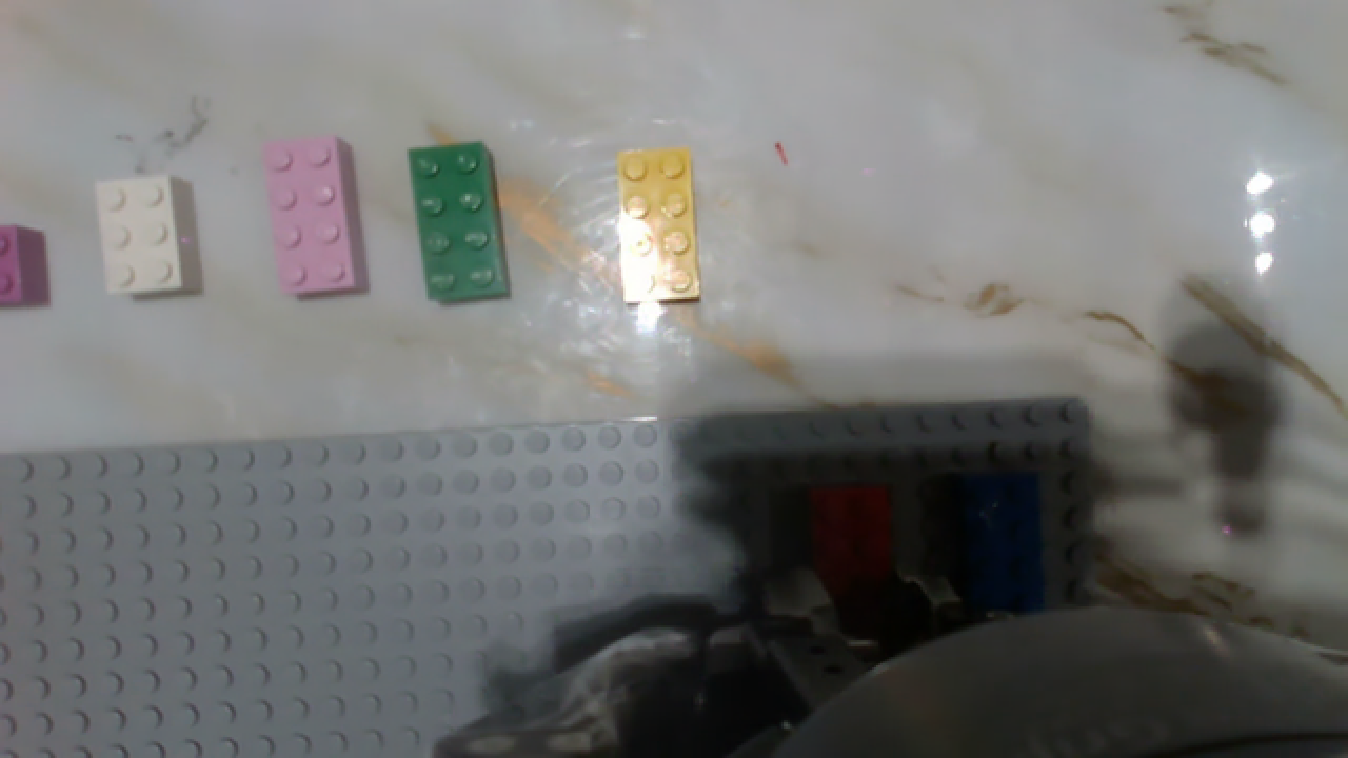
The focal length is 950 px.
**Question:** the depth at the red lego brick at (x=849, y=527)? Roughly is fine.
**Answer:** It's about 21 centimetres away.

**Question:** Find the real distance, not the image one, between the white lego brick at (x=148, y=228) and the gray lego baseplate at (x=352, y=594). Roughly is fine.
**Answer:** Estimated: 9 centimetres.

